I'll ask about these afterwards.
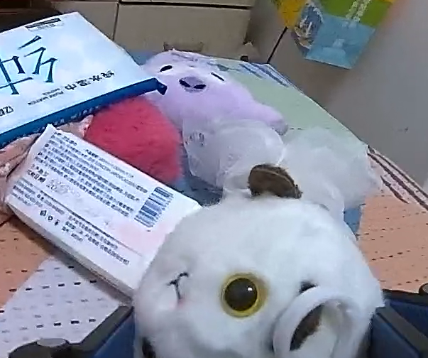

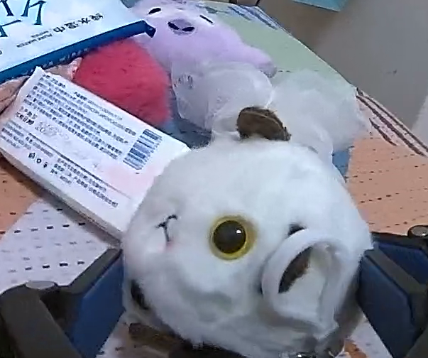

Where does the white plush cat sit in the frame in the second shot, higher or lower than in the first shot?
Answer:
Higher.
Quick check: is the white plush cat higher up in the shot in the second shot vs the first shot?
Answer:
Yes.
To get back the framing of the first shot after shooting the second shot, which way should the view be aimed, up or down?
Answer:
Up.
